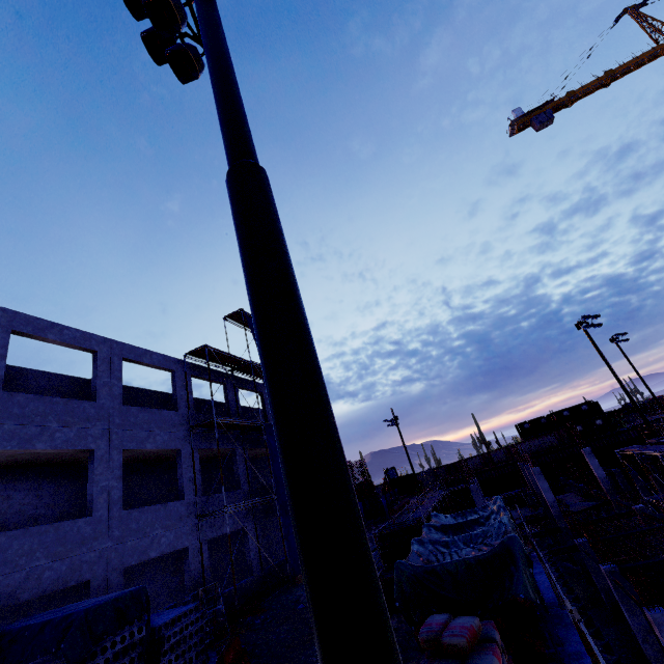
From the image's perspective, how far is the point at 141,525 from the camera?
12484 millimetres

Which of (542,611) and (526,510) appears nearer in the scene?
(542,611)

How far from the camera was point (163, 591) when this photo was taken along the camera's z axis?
16188 millimetres

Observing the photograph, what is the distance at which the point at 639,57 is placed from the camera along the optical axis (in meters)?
49.1

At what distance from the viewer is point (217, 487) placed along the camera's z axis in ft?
72.2

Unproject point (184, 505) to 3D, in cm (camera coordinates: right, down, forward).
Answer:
(-645, 758, 1448)

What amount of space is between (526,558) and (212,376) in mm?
17547

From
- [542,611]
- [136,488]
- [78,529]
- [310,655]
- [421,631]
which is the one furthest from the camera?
[136,488]

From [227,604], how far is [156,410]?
902cm

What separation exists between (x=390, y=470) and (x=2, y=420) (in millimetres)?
50738

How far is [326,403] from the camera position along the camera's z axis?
1810mm

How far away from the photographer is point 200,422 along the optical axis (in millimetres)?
16172

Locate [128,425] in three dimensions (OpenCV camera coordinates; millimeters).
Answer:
(-8362, 3851, 13617)

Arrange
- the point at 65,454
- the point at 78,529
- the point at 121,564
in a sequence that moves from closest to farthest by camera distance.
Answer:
the point at 78,529 → the point at 121,564 → the point at 65,454

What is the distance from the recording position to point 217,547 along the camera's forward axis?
20.1 m

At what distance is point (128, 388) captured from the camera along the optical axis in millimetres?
18938

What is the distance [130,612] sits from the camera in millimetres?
7207

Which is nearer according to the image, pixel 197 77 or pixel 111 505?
pixel 197 77

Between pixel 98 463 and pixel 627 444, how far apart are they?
204ft

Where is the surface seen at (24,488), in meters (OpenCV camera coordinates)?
(-12.06, 6.12, 13.02)

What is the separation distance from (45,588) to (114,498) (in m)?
2.92

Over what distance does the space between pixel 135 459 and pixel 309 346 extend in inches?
747

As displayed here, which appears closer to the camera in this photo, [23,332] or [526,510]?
[23,332]
